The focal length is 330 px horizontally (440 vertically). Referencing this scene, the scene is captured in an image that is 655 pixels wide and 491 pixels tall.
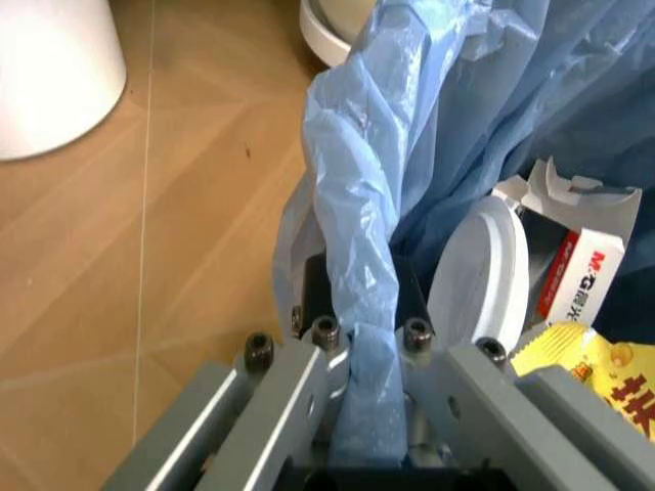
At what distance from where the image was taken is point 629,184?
16.8cm

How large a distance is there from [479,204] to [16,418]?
0.554 metres

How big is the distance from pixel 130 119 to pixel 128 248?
24.2 cm

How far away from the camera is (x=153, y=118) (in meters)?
0.667

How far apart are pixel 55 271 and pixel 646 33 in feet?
2.174

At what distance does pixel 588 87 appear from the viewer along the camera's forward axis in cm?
15.9

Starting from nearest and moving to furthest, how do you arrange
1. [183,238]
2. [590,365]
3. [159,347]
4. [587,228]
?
[590,365]
[587,228]
[159,347]
[183,238]

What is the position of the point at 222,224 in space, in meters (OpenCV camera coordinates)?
(-0.177, -0.027, 0.573)

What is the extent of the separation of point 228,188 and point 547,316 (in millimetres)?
541

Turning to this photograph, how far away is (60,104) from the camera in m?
0.565

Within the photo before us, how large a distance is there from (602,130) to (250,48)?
78.9cm

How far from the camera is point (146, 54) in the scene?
75.7 cm

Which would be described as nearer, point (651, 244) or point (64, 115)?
point (651, 244)

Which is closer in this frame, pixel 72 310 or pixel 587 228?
pixel 587 228

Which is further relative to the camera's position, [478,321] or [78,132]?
[78,132]

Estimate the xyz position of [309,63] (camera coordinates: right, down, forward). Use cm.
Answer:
(-3.7, -33.4, 81.1)

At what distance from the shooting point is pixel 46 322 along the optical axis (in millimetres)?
466

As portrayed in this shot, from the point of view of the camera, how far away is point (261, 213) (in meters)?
0.592

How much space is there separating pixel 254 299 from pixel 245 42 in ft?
1.782

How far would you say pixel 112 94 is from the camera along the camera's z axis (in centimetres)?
64.9

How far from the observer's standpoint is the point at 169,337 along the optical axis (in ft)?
1.568

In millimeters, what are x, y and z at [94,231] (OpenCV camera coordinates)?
(-377, -16, 538)

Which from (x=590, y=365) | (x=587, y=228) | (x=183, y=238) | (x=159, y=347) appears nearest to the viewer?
(x=590, y=365)
